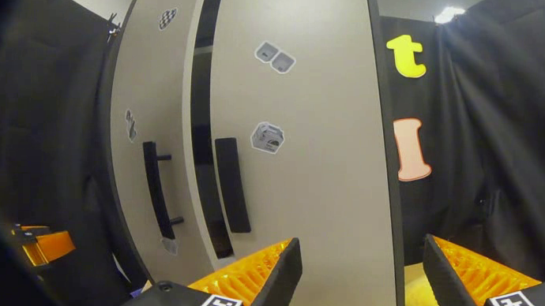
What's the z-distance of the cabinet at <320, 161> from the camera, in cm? 32.1 centimeters or so.
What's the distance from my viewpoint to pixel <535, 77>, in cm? Roughly 45.9 centimeters from the viewpoint.
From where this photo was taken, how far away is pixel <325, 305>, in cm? About 33.9 centimeters.
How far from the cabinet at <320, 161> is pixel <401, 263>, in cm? They're about 23.5 centimeters apart.
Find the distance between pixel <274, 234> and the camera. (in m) Pixel <274, 234> sits about 0.325 meters away.
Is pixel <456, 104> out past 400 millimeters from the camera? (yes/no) Yes.
